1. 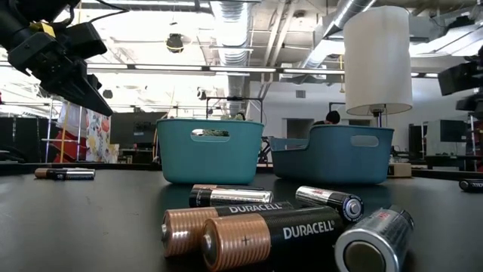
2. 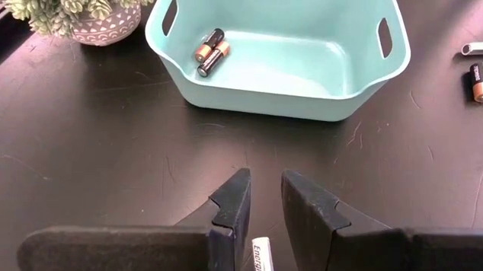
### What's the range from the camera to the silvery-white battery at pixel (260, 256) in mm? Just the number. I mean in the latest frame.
181

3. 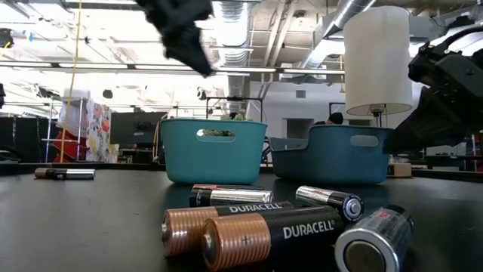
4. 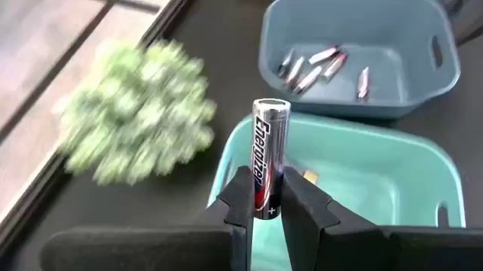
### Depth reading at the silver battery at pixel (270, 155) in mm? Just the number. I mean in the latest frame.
94

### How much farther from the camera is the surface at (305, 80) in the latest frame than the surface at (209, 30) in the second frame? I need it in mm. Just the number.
54

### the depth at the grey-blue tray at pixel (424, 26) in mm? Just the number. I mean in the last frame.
309

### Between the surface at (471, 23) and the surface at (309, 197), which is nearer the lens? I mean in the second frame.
surface at (309, 197)

